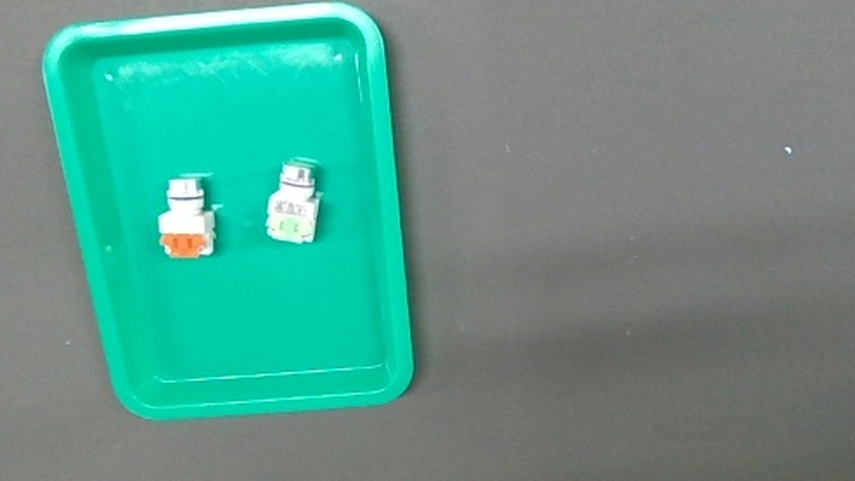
The real-world width of the green tray is close to 26.4 centimeters.
By my estimate, the green tray is 59.7 centimeters from the camera.
